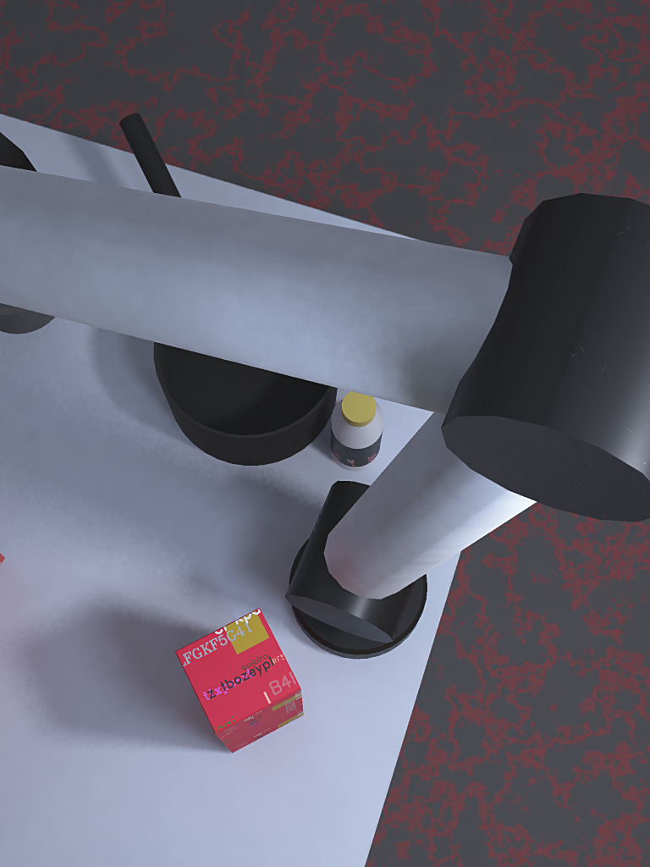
The estimated depth of the bottle at (x=356, y=432) from the camera is 1.1 m.
From the lens, the box at (x=242, y=681) is about 1.0 m away.
Measured in 3D, the distance from the bottle at (x=356, y=432) to the box at (x=242, y=681) is 0.3 m.
The depth of the surface at (x=251, y=165) minus the depth of the surface at (x=290, y=739) comes out to 1.0 m.
When the surface at (x=622, y=148) and the surface at (x=364, y=468) are compared by camera distance, the farther is the surface at (x=622, y=148).
